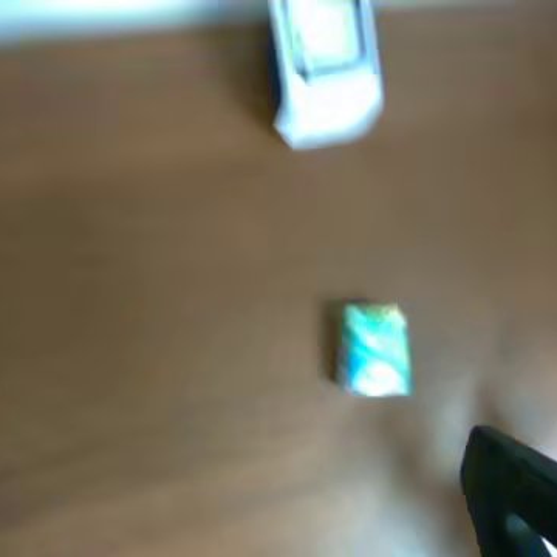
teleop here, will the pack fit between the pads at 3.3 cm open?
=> no
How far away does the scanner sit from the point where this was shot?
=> I'd say 44.1 cm.
